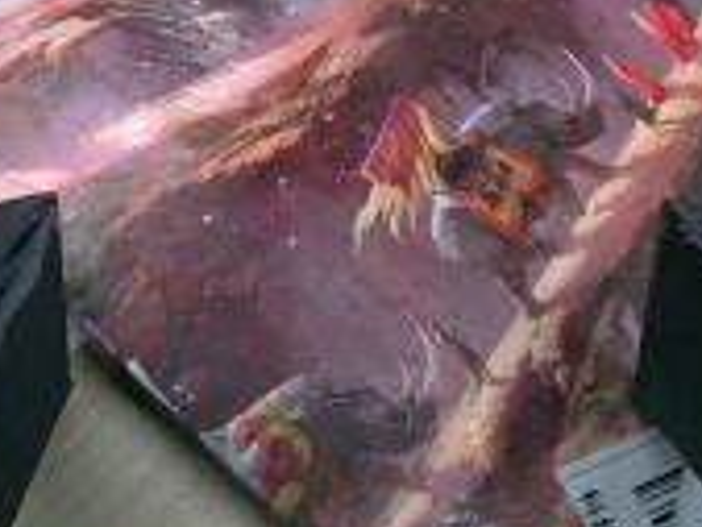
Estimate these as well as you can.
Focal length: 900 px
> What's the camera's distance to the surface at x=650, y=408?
11 centimeters
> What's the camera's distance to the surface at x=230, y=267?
11 centimeters
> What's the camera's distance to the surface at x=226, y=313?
11 centimeters
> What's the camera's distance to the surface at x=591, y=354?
11 centimeters
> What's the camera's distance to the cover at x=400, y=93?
12 centimeters
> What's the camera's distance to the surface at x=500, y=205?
12 centimeters
